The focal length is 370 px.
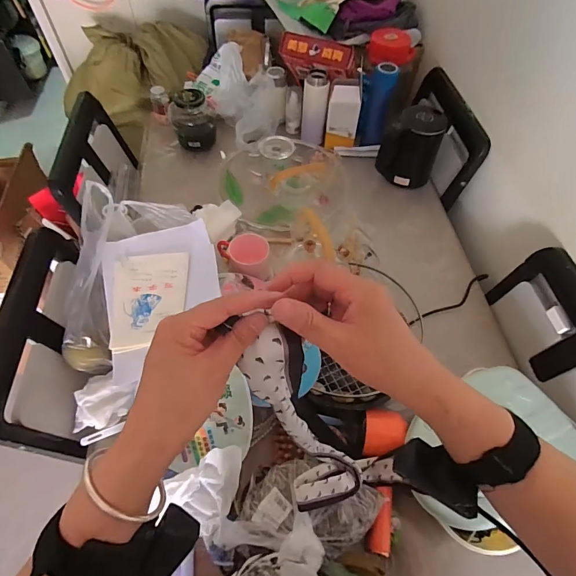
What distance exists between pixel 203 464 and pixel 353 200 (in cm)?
70.9

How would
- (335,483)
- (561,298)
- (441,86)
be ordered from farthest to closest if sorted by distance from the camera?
(441,86) > (561,298) > (335,483)

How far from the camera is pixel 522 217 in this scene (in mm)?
778

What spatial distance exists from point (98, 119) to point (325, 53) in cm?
62.8

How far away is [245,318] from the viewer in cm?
27.9

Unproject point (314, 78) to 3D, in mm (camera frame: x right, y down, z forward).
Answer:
(70, -554, 989)

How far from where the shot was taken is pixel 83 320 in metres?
0.645

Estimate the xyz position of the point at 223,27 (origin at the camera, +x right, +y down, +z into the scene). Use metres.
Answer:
(-0.248, -1.008, 1.448)

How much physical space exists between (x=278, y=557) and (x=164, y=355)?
1.135 ft

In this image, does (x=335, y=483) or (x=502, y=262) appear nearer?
(x=335, y=483)

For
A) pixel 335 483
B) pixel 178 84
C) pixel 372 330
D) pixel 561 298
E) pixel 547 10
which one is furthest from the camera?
pixel 178 84

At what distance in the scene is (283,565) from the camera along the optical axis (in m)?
0.432

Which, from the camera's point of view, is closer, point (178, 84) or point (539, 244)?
point (539, 244)

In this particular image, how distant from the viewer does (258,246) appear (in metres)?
0.782

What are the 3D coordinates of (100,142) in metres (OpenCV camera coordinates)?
(-0.510, -0.395, 1.018)

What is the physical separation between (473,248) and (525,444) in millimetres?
758

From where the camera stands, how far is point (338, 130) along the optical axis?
1.064 m

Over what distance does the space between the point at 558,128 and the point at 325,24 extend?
2.513 ft

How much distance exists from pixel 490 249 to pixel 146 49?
1.259 meters

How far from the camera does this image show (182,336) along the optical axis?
0.837 ft

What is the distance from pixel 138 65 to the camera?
1.286 meters

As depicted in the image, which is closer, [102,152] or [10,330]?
[10,330]

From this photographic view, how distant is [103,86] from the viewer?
1335 mm
